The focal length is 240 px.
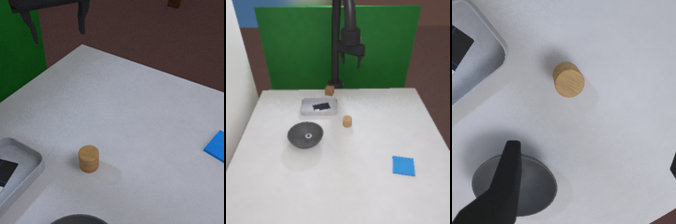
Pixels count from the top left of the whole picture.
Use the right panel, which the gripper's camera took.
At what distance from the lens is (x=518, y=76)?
35.8cm

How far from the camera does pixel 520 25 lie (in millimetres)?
325

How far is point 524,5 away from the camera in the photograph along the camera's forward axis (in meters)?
0.313

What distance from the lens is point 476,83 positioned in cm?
35.1

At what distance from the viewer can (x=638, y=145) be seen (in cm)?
44.4

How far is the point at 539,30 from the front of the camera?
1.090 ft

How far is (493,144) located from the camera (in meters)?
0.406

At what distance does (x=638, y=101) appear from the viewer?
402 mm
